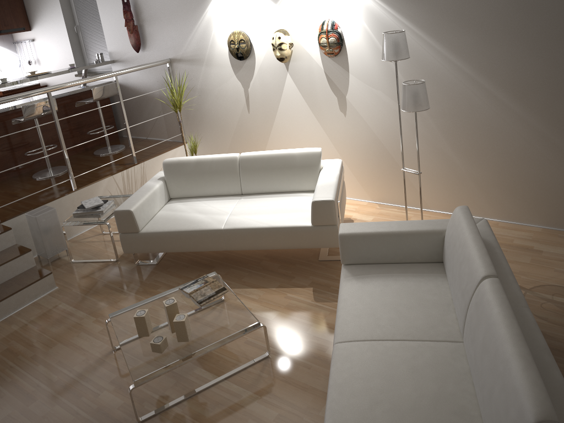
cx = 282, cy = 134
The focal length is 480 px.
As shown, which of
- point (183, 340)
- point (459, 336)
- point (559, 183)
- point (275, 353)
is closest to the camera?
point (459, 336)

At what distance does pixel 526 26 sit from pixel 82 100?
4.87 m

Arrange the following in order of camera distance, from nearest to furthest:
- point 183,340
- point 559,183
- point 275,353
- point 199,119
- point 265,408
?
point 265,408 → point 183,340 → point 275,353 → point 559,183 → point 199,119

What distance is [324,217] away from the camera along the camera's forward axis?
3507 millimetres

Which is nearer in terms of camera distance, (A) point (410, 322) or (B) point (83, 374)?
(A) point (410, 322)

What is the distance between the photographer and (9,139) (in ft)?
18.1

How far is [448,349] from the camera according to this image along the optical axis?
2.17 m

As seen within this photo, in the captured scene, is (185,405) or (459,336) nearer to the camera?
(459,336)

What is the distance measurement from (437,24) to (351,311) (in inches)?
93.3

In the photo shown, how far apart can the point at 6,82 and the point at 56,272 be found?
2345 millimetres

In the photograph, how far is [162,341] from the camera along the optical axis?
2.63m

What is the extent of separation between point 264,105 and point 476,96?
2147 millimetres

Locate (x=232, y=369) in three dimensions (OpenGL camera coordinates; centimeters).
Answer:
(-28, -136, -279)

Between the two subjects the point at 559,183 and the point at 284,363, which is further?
the point at 559,183

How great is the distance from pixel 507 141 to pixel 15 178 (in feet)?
16.8

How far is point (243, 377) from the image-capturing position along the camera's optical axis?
2717mm

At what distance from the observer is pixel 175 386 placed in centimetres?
272

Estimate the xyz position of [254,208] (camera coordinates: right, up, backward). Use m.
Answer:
(-0.23, -0.60, -3.93)

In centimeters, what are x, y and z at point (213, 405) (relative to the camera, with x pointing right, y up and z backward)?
(-36, -143, -255)

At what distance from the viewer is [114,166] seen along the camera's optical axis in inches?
214

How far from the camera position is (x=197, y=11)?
5244 mm

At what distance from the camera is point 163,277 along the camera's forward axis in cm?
386

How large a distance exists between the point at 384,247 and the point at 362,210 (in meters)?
1.64
